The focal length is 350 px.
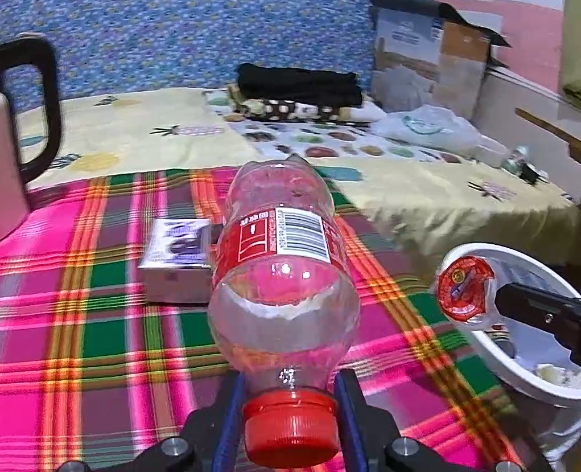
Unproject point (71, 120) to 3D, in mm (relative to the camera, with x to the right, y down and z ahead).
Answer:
(-701, -404, 940)

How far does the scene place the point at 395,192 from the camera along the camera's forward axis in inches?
27.94

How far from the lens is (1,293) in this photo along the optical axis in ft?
0.77

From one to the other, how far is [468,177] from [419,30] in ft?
2.15

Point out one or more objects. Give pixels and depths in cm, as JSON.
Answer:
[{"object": "tablecloth", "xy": [8, 353], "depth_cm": 18.8}, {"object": "red cap", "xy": [291, 427], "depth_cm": 8.8}, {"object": "bottle", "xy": [284, 290], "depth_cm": 11.4}]

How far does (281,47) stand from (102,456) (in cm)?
149.6

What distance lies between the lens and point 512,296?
164 millimetres

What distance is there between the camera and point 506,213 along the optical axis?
30.01 inches

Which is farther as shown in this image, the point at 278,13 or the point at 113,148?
the point at 278,13

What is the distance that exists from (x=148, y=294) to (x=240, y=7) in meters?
1.34

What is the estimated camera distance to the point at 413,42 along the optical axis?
1.17 m

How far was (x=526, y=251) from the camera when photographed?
32.37 inches

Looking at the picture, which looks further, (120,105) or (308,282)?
(120,105)

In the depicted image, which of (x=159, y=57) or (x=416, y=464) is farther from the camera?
(x=159, y=57)

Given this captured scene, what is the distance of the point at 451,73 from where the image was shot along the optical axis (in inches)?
45.24

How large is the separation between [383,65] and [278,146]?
34.00 inches

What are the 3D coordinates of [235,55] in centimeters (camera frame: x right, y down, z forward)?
(-21.6, -74.4, 128.9)

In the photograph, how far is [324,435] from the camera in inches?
3.44
